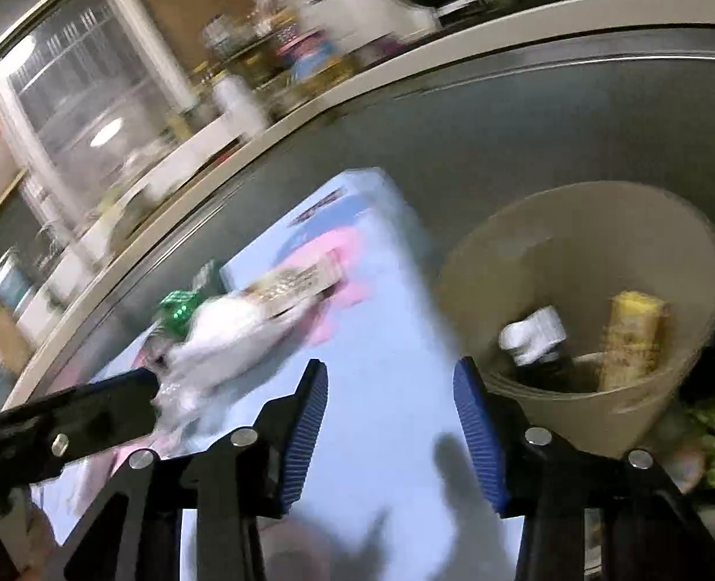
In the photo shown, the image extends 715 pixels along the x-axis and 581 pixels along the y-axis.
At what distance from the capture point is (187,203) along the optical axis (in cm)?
79.8

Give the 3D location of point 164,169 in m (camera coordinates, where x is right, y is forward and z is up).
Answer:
(-0.742, 1.158, 0.450)

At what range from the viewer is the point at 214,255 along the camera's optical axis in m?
0.867

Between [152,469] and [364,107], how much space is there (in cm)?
83.6

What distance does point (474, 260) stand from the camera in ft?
0.973

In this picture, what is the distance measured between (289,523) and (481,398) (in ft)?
0.457

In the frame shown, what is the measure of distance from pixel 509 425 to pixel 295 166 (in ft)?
3.044

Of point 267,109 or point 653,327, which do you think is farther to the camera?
point 267,109

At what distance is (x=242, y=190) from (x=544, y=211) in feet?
2.510

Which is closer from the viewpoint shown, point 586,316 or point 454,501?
point 454,501

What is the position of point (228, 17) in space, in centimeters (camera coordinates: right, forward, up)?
(-50.1, 95.3, 98.3)

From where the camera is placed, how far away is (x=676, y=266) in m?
0.195

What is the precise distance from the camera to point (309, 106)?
865 mm

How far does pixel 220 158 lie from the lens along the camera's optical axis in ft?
2.903

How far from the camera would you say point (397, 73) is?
0.579m

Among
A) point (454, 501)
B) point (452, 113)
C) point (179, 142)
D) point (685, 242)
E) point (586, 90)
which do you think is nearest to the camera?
point (454, 501)

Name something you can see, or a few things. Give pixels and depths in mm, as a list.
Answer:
- yellow box (632,338): 250 mm

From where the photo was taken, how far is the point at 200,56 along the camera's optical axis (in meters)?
1.167
